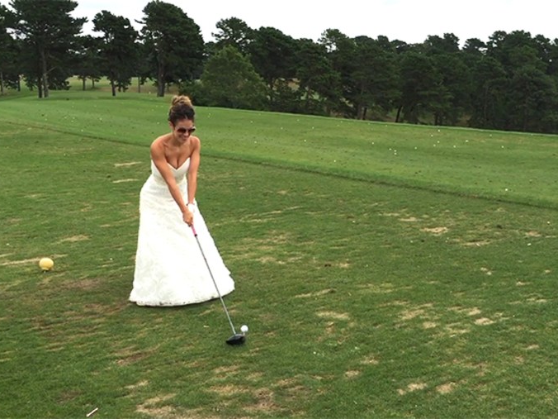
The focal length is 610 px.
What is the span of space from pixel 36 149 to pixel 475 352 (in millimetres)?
15029

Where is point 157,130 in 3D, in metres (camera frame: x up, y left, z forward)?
(3.11, 4.77, 24.01)

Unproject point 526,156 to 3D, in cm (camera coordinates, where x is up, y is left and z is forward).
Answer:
(155, -726, 1776)

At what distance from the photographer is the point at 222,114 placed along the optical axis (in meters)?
32.6

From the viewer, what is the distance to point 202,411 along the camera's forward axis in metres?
4.29

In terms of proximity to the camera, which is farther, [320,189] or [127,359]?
[320,189]

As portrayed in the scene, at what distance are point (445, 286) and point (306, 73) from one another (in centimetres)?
7054

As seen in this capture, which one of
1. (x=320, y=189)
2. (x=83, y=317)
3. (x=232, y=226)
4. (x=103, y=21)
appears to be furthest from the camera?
(x=103, y=21)

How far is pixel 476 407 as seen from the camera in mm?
4234

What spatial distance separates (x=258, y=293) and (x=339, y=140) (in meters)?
15.7

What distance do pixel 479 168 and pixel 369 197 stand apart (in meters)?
5.64

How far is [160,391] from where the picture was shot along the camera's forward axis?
15.0 feet

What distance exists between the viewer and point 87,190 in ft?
39.3

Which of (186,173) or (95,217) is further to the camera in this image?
(95,217)

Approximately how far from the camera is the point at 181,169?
659 centimetres

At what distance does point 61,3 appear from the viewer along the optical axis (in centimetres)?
6782

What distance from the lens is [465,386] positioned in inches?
178

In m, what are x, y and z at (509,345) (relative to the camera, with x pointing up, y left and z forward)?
(-1.16, -1.98, 5.20)

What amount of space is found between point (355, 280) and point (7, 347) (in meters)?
3.62

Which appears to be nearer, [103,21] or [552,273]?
[552,273]

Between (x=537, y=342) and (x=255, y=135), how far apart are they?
18.7m

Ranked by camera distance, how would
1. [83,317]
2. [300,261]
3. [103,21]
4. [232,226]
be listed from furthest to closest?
[103,21]
[232,226]
[300,261]
[83,317]

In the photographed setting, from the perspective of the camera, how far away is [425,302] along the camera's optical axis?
20.3 feet
